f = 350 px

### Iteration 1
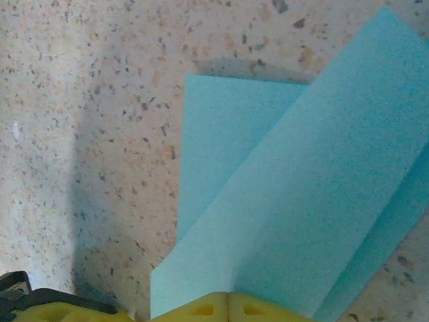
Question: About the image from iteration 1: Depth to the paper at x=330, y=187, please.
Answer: About 7.5 centimeters.


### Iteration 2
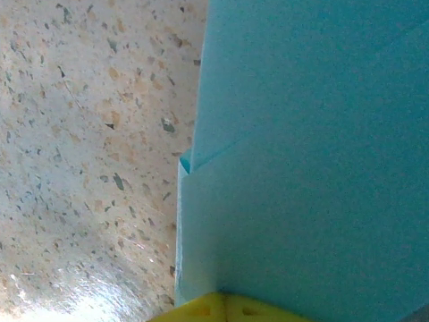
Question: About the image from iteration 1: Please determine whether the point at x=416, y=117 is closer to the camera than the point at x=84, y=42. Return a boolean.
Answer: True

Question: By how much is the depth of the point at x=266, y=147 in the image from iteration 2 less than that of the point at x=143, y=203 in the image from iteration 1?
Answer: 6.5 centimeters.

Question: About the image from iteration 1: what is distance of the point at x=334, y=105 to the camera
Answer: About 7.7 centimeters.

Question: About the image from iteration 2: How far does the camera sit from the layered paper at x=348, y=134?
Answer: About 5.9 centimeters.

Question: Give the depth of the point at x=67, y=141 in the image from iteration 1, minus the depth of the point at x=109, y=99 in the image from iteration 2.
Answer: 7.0 centimeters.

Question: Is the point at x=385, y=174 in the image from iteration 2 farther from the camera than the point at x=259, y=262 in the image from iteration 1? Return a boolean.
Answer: False

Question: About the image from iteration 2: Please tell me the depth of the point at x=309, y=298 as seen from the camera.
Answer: About 7.2 centimeters.

